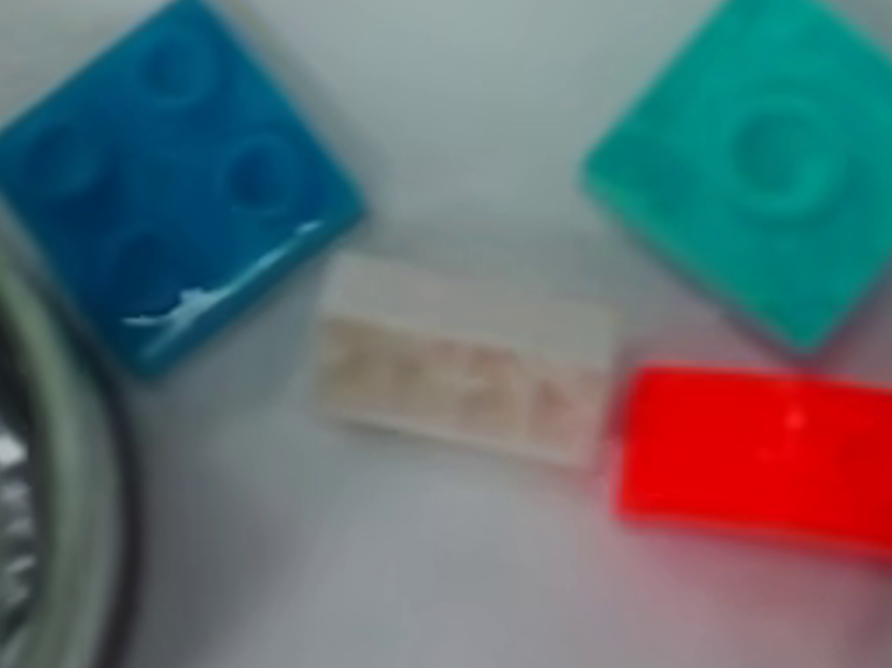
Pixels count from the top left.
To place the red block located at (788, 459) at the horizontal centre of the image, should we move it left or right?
left
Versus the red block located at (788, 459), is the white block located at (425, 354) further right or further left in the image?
left
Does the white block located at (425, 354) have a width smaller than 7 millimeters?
nope
